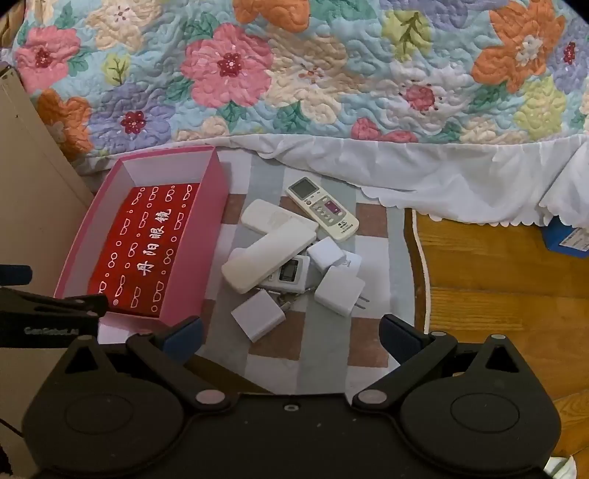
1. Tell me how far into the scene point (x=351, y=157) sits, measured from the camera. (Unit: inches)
~16.5 inches
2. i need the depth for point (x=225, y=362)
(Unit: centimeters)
~34.8 centimeters
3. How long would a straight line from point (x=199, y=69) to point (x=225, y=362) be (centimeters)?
~46.2 centimeters
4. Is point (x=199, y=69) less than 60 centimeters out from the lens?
yes
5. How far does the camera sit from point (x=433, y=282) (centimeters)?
~39.3 centimeters
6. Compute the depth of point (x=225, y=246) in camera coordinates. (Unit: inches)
~17.2 inches
